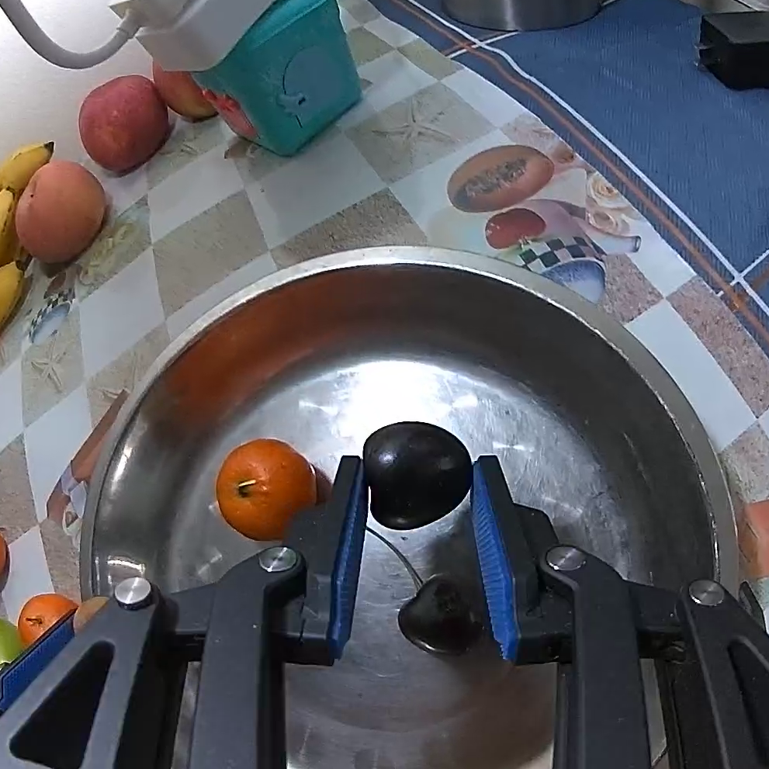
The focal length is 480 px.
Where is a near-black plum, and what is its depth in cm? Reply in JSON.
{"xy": [417, 486], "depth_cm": 11.2}
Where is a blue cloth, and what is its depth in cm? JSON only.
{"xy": [688, 126], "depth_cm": 20.7}
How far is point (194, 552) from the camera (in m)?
0.173
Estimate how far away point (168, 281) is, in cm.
23.6
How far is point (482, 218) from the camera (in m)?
0.207
